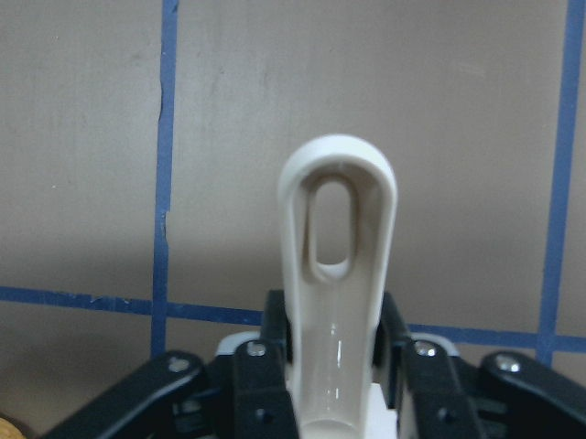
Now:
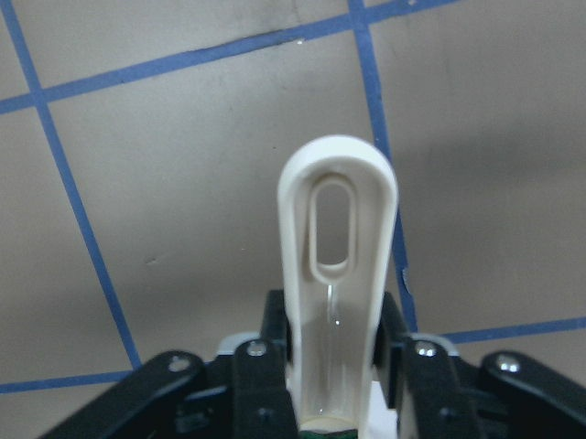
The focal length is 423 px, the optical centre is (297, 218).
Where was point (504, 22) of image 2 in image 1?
out of view
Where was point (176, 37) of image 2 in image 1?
out of view
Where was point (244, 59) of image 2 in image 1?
out of view
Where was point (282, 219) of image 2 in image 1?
moved
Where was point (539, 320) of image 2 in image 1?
hidden
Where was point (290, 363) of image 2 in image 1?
moved
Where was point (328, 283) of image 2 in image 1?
moved
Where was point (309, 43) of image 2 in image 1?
out of view
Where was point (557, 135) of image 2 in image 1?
[353, 101]
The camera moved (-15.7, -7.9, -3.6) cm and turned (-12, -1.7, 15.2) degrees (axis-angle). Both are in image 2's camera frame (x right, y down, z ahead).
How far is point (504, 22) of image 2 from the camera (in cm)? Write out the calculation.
In image 1: out of view, so can't triangulate
Estimated depth ≈ 26.7 cm
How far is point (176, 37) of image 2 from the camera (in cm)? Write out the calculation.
In image 1: out of view, so can't triangulate
Estimated depth ≈ 29.3 cm
